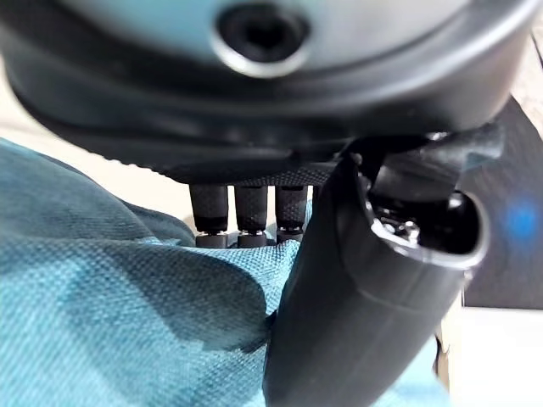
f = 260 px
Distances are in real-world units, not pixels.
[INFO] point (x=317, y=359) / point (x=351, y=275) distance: 0.028 m
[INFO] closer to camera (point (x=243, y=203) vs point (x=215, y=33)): point (x=215, y=33)
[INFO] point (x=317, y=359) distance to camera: 0.069 m
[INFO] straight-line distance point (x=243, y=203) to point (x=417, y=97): 0.100 m
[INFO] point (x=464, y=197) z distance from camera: 0.062 m
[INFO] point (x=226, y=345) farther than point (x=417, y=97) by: 0.032 m
